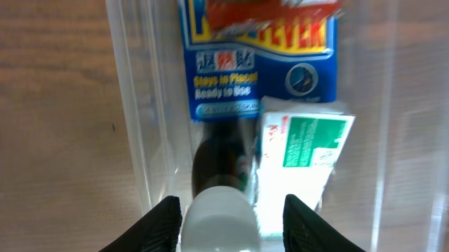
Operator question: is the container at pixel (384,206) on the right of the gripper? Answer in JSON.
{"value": true}

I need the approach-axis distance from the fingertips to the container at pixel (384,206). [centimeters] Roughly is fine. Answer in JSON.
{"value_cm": 9}

